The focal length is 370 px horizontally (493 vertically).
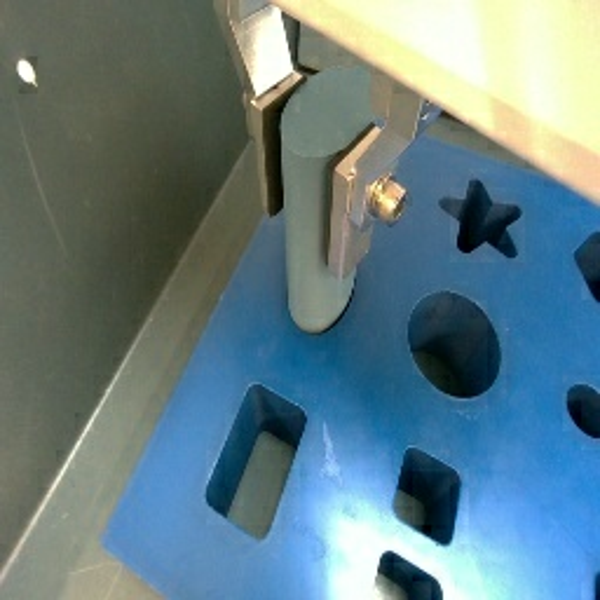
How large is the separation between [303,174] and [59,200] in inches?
5.36

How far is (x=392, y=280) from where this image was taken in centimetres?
18.8

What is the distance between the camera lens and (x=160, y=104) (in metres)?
0.22

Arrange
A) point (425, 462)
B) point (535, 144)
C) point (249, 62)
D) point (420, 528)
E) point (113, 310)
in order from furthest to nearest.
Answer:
point (113, 310) > point (420, 528) > point (425, 462) > point (249, 62) > point (535, 144)

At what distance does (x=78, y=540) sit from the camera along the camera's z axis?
0.603 feet

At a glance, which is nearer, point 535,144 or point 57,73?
point 535,144

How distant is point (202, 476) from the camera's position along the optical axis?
0.486 ft

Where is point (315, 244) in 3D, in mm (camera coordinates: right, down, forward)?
(8, -16, 140)

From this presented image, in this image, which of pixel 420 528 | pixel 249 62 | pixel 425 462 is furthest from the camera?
pixel 420 528

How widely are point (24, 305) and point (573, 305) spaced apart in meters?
0.27

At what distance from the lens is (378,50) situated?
0.246 ft

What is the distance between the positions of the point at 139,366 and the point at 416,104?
0.20 m

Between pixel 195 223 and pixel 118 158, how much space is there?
0.07 meters

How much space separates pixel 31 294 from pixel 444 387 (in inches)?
8.79

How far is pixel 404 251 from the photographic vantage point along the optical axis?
19.6cm

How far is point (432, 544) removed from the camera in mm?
136

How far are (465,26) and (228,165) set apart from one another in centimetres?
24.6

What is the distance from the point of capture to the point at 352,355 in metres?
0.17

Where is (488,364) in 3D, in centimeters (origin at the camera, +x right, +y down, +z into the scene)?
(9.7, 2.4, 18.0)

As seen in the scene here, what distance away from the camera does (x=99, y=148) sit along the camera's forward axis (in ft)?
0.64

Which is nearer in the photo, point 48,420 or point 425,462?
point 425,462

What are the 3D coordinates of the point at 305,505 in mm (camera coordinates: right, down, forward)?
(5, 60, 143)
